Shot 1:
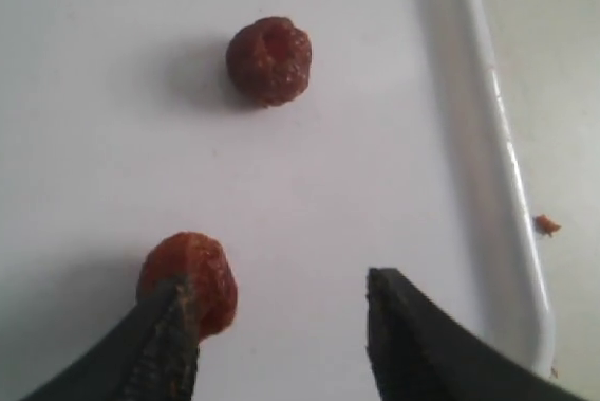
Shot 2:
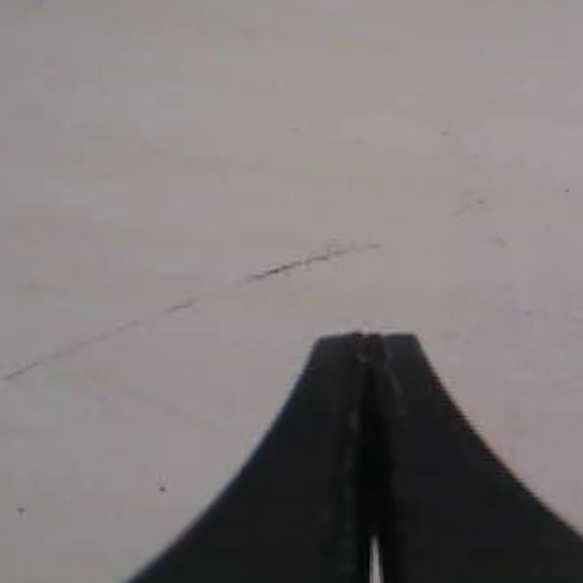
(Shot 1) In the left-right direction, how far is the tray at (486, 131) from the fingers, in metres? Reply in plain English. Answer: 0.073 m to the right or so.
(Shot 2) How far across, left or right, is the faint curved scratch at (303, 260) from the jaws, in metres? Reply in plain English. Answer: Should be 0.024 m to the left.
